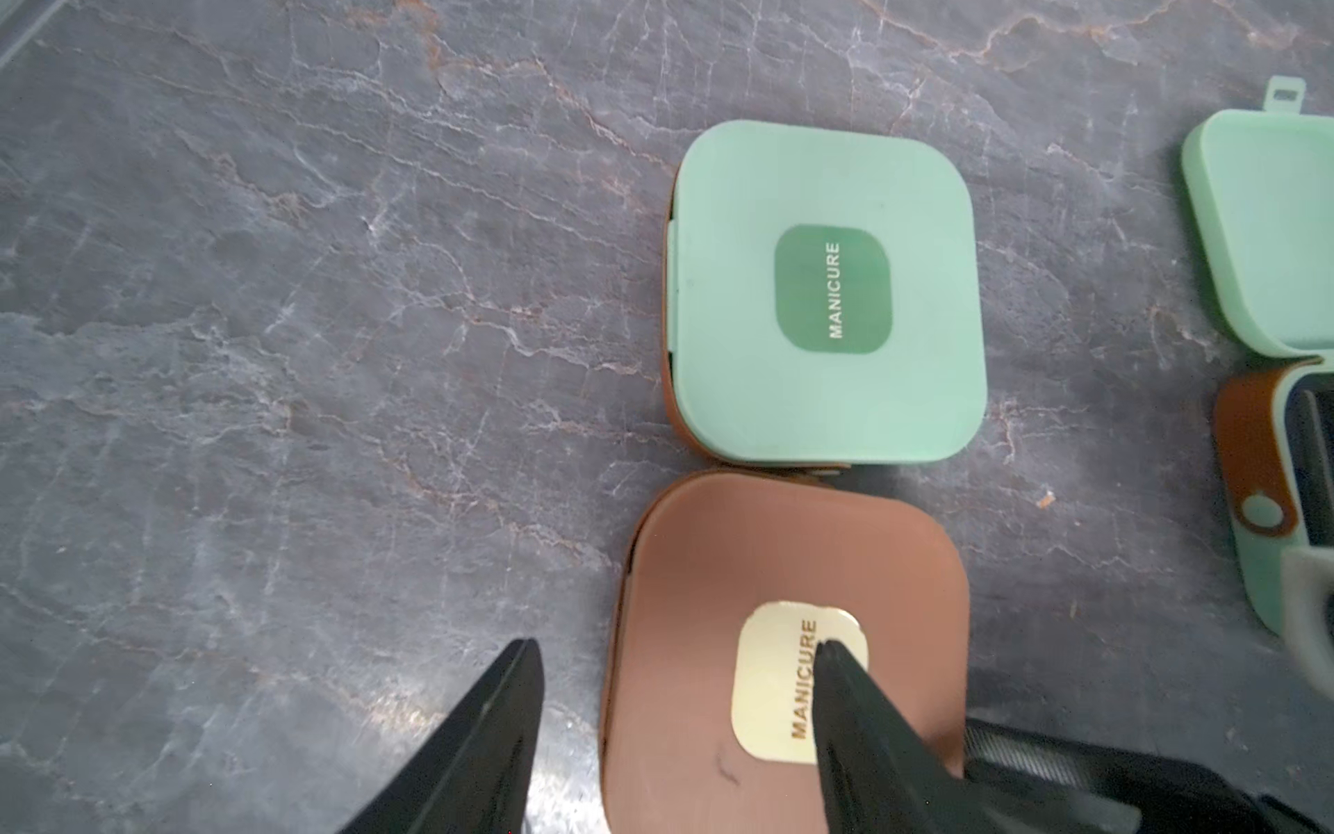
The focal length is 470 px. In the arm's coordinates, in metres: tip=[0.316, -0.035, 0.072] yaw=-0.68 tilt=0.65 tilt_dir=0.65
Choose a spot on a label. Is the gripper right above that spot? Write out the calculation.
Label: pixel (771, 679)
Where the gripper would land: (650, 621)
Error right in the picture ≈ 0.035 m
Error up in the picture ≈ -0.017 m
Picture right, in the arm's axes = (cos(yaw), sin(yaw)) = (cos(-0.68), sin(-0.68)) = (0.778, -0.629)
Picture up, in the arm's axes = (-sin(yaw), cos(yaw)) = (0.629, 0.778)
Move = error right × picture right + error up × picture up = 0.035 × (0.778, -0.629) + (-0.017) × (0.629, 0.778) = (0.017, -0.035) m
Goal = tip + move = (0.316, -0.035) + (0.017, -0.035) = (0.333, -0.070) m
Distance to move = √(0.017² + (-0.035)²) = 0.039 m
Lined up (within 0.02 m)? 0.039 ≥ 0.02, so no
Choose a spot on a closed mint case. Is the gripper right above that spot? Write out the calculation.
Closed mint case: pixel (821, 288)
Where the gripper would land: (650, 621)
Error right in the picture ≈ 0.056 m
Error up in the picture ≈ 0.093 m
Picture right, in the arm's axes = (cos(yaw), sin(yaw)) = (cos(-0.68), sin(-0.68)) = (0.778, -0.629)
Picture up, in the arm's axes = (-sin(yaw), cos(yaw)) = (0.629, 0.778)
Move = error right × picture right + error up × picture up = 0.056 × (0.778, -0.629) + 0.093 × (0.629, 0.778) = (0.102, 0.037) m
Goal = tip + move = (0.316, -0.035) + (0.102, 0.037) = (0.418, 0.002) m
Distance to move = √(0.102² + 0.037²) = 0.109 m
Lined up (within 0.02 m)? 0.109 ≥ 0.02, so no
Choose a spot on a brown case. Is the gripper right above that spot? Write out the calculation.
Brown case: pixel (788, 564)
Where the gripper would land: (650, 621)
Error right in the picture ≈ 0.041 m
Error up in the picture ≈ 0.013 m
Picture right, in the arm's axes = (cos(yaw), sin(yaw)) = (cos(-0.68), sin(-0.68)) = (0.778, -0.629)
Picture up, in the arm's axes = (-sin(yaw), cos(yaw)) = (0.629, 0.778)
Move = error right × picture right + error up × picture up = 0.041 × (0.778, -0.629) + 0.013 × (0.629, 0.778) = (0.040, -0.016) m
Goal = tip + move = (0.316, -0.035) + (0.040, -0.016) = (0.356, -0.051) m
Distance to move = √(0.040² + (-0.016)²) = 0.043 m
Lined up (within 0.02 m)? 0.043 ≥ 0.02, so no
